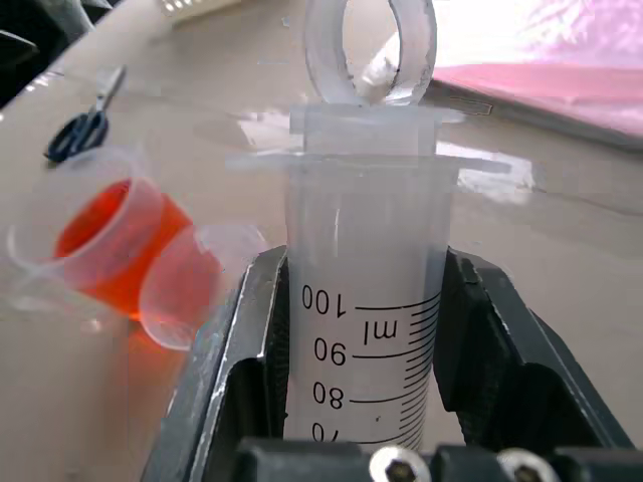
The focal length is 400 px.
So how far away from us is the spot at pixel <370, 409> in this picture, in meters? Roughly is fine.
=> 0.08m.
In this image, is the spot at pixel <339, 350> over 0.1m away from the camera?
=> No.
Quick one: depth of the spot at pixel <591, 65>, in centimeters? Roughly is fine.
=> 27cm.
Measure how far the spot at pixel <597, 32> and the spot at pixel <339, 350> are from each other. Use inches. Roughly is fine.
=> 13in.
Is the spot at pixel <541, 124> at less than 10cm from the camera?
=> No.
